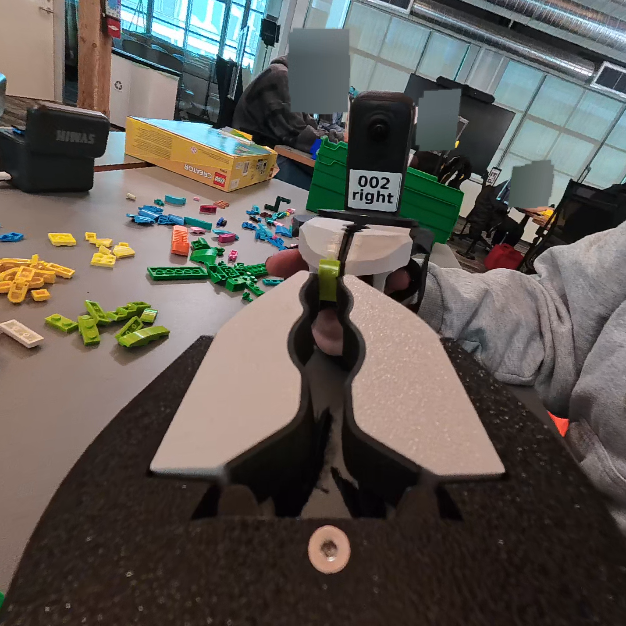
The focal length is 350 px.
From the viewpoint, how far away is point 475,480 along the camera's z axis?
62mm

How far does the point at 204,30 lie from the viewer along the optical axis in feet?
16.108

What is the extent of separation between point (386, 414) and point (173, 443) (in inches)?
1.66

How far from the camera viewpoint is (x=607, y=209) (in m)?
2.074

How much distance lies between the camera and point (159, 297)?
0.281 m

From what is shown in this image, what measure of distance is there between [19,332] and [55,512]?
191 millimetres

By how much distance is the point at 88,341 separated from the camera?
214 millimetres

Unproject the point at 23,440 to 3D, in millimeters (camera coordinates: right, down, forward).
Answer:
(-125, 55, 159)

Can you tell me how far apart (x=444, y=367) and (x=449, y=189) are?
0.633 m

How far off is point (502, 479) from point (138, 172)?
24.46 inches

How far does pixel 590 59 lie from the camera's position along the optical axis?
4.585 meters

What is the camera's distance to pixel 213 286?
1.054 ft

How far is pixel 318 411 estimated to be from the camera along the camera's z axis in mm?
228

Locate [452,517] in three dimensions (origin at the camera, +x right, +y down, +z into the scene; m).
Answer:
(0.024, 0.034, 0.059)

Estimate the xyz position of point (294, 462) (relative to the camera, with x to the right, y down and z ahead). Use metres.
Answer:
(-0.004, 0.030, 0.072)

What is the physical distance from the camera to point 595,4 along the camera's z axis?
347.9 cm
